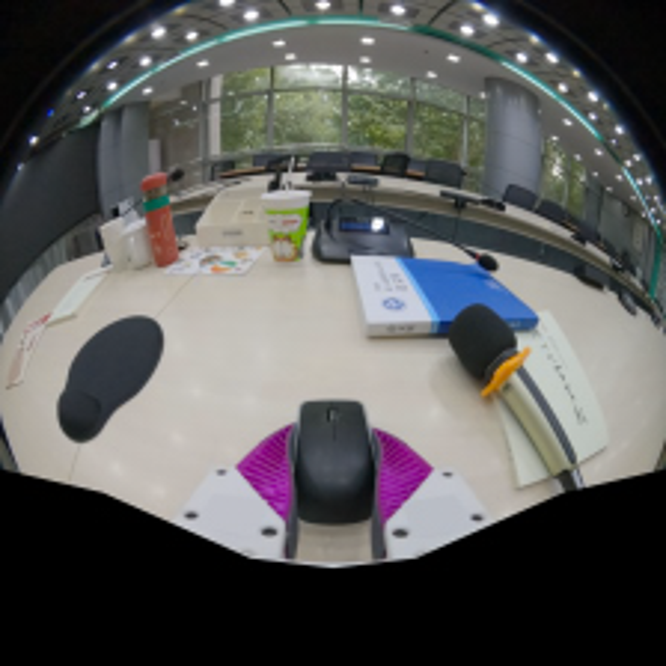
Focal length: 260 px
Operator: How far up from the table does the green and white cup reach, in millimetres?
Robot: 134 mm
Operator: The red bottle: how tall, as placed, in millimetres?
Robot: 208 mm
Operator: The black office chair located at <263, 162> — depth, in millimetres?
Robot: 3564 mm
